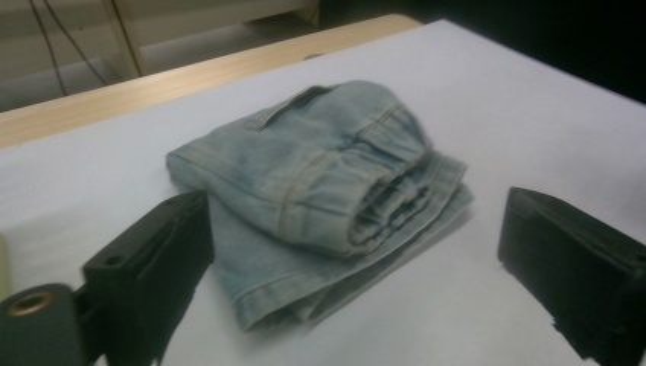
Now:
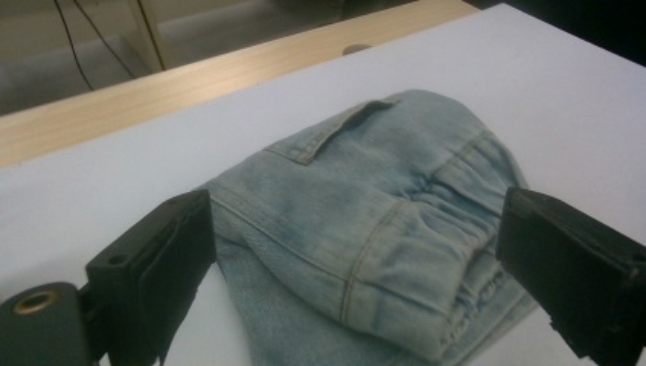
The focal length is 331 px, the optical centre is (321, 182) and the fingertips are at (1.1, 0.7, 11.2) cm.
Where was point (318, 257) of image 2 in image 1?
[263, 191]
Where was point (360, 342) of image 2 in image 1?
[297, 257]
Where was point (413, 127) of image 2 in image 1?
[345, 103]
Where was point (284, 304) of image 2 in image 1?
[238, 230]
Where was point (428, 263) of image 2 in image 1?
[341, 185]
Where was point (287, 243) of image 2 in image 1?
[239, 184]
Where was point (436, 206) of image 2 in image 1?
[357, 155]
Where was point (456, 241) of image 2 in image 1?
[364, 172]
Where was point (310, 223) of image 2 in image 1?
[258, 170]
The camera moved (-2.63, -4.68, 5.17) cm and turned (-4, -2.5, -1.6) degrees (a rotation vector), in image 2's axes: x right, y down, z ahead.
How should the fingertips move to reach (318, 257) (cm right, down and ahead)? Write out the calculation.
Same point in image 1: (263, 191)
Lens distortion: small
With the camera's turn undone = (263, 191) rotated by (4, 2.5, 1.6) degrees = (278, 166)
Shift in y = 166 - 257 = -91 px
Pixels from centre = 166 - 182 = -16 px
Depth = (focal length * move down - pixels from centre * move ahead) / shift = (331 * (-4.68) - (-16) * 5.17) / (-91) = (-1549.08 - (-82.72)) / (-91) = -1466.36 / (-91) = 16.1 cm
Right of the camera = (x - centre x) * depth / focal length = (318 - 321) * 16.1 / 331 = -0.1 cm
Down from the camera = (y - centre y) * depth / focal length = (257 - 182) * 16.1 / 331 = 3.6 cm
Offset = (right, down, depth) - fingertips = (-0.1, 3.6, 16.1) - (1.1, 0.7, 11.2) = (-1.2, 2.9, 4.9) cm
Between the fingers? no
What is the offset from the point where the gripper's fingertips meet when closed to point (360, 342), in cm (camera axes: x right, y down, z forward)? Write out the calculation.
Same point in image 1: (297, 257)
Lens distortion: small
With the camera's turn undone = (297, 257) rotated by (4, 2.5, 1.6) degrees = (310, 232)
Shift in y = 232 - 342 = -110 px
Pixels from centre = 232 - 182 = 50 px
Depth = (focal length * move down - pixels from centre * move ahead) / shift = (331 * (-4.68) - 50 * 5.17) / (-110) = (-1549.08 - 258.5) / (-110) = -1807.58 / (-110) = 16.4 cm
Right of the camera = (x - centre x) * depth / focal length = (360 - 321) * 16.4 / 331 = 1.9 cm
Down from the camera = (y - centre y) * depth / focal length = (342 - 182) * 16.4 / 331 = 7.9 cm
Offset = (right, down, depth) - fingertips = (1.9, 7.9, 16.4) - (1.1, 0.7, 11.2) = (0.8, 7.2, 5.2) cm
Between the fingers? no
